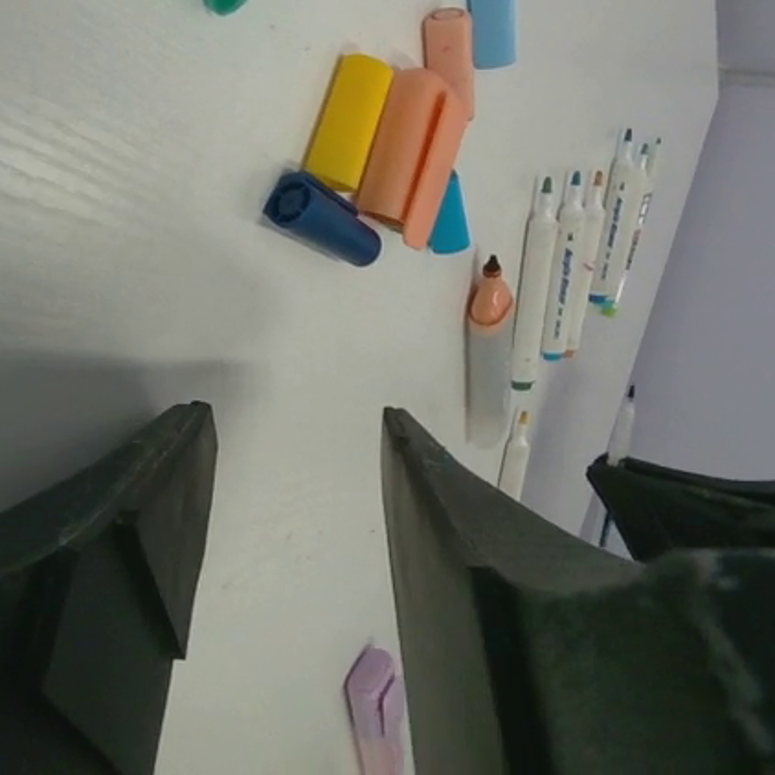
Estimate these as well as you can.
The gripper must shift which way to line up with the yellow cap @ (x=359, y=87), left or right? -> right
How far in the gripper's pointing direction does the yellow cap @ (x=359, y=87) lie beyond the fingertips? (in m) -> 0.066 meters
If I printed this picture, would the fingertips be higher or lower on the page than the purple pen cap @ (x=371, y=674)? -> higher
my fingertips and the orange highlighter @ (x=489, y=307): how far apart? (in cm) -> 15.1 centimeters
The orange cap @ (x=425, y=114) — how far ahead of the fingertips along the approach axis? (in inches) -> 3.0 inches
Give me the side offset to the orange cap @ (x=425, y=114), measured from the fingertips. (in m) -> 0.031 meters to the right
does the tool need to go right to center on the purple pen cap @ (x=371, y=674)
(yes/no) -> yes
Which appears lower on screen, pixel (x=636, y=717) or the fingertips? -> pixel (x=636, y=717)
